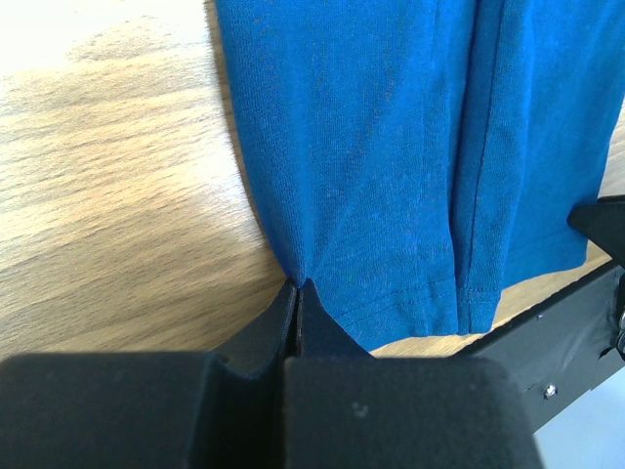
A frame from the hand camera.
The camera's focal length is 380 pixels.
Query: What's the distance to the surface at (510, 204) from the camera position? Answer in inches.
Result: About 7.0 inches from the camera.
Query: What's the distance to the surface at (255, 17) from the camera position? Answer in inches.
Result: About 4.3 inches from the camera.
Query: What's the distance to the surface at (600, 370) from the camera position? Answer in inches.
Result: About 13.2 inches from the camera.
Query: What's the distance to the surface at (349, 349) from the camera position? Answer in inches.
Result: About 3.2 inches from the camera.
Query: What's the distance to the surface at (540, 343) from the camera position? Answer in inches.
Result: About 10.5 inches from the camera.
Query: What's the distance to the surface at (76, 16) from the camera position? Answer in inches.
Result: About 3.7 inches from the camera.
